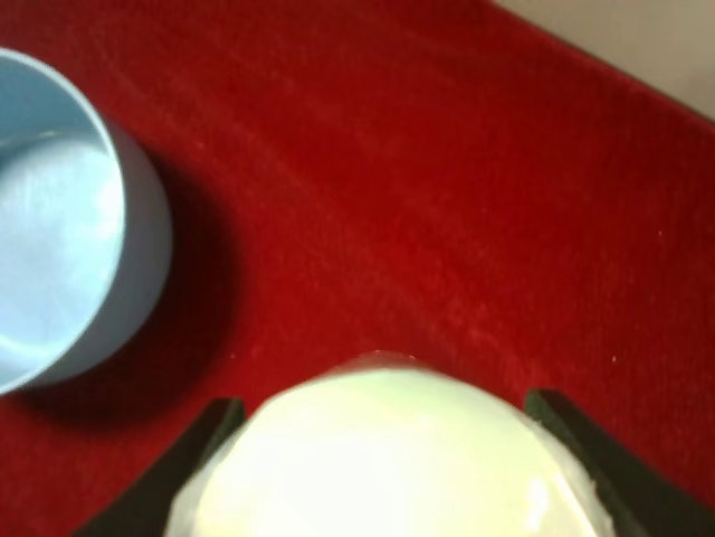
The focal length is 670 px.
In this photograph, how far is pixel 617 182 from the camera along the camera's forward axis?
0.775 feet

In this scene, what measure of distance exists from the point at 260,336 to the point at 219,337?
0.016 m

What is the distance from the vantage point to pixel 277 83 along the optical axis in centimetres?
25.7

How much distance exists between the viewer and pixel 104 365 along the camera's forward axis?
0.255m

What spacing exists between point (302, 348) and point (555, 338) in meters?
0.090

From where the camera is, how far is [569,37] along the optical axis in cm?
24.0

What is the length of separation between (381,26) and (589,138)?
8.7cm

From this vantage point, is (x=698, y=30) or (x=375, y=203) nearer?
(x=698, y=30)

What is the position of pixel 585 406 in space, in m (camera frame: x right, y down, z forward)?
(0.079, 0.045, 0.230)

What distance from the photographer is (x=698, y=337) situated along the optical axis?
228mm

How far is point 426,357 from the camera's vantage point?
9.43 inches

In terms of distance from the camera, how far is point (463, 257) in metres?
0.241

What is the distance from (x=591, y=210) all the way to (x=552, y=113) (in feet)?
0.123

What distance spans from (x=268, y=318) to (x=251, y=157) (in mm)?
61

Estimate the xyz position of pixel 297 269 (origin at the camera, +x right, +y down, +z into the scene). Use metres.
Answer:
(-0.021, -0.002, 0.249)

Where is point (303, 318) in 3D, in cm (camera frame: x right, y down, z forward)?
(-1.9, 1.6, 24.7)

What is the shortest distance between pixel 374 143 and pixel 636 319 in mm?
111

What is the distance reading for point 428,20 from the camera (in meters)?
0.251

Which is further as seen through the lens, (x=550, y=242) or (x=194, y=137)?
(x=194, y=137)

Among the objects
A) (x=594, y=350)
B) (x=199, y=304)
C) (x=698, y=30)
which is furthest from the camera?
(x=199, y=304)

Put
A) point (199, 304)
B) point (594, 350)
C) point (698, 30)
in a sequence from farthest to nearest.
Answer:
point (199, 304) → point (594, 350) → point (698, 30)

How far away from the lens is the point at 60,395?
0.257 m
